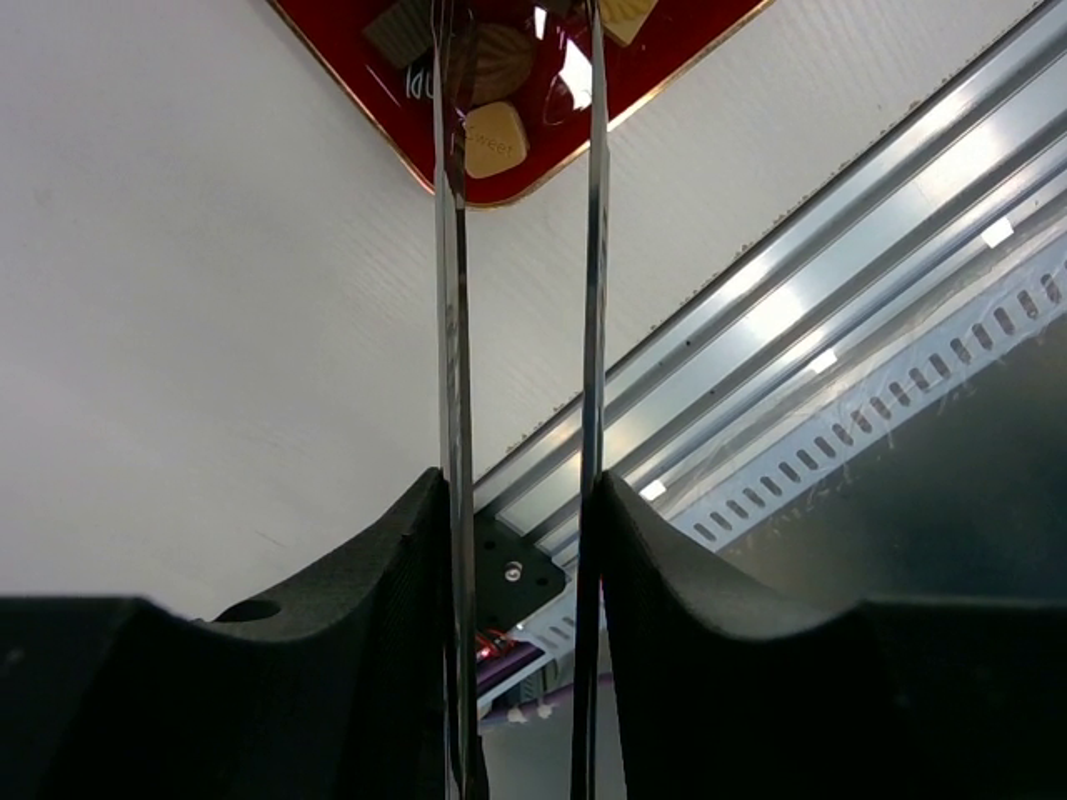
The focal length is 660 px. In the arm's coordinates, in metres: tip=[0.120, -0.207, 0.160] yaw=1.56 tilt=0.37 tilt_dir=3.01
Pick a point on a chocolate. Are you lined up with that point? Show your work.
Chocolate: pixel (402, 32)
Where the gripper would land: (506, 275)
Offset right in the picture ≈ -0.034 m
Offset up in the picture ≈ 0.092 m
Picture right, in the arm's axes = (cos(yaw), sin(yaw)) = (cos(1.56), sin(1.56)) = (0.011, 1.000)
Picture up, in the arm's axes = (-sin(yaw), cos(yaw)) = (-1.000, 0.011)
Move = offset right · picture right + offset up · picture up = -0.034 · (0.011, 1.000) + 0.092 · (-1.000, 0.011) = (-0.092, -0.033) m
New position = tip + move = (0.120, -0.207) + (-0.092, -0.033) = (0.028, -0.240) m
Length of the move = √((-0.092)² + (-0.033)²) = 0.098 m
Lined up (within 0.02 m)? 0.098 ≥ 0.02, so no
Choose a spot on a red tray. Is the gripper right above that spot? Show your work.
Red tray: pixel (679, 34)
Where the gripper would land: (506, 275)
Offset right in the picture ≈ 0.061 m
Offset up in the picture ≈ 0.092 m
Picture right, in the arm's axes = (cos(yaw), sin(yaw)) = (cos(1.56), sin(1.56)) = (0.011, 1.000)
Picture up, in the arm's axes = (-sin(yaw), cos(yaw)) = (-1.000, 0.011)
Move = offset right · picture right + offset up · picture up = 0.061 · (0.011, 1.000) + 0.092 · (-1.000, 0.011) = (-0.091, 0.062) m
New position = tip + move = (0.120, -0.207) + (-0.091, 0.062) = (0.029, -0.145) m
Length of the move = √((-0.091)² + 0.062²) = 0.110 m
Lined up (within 0.02 m)? 0.110 ≥ 0.02, so no
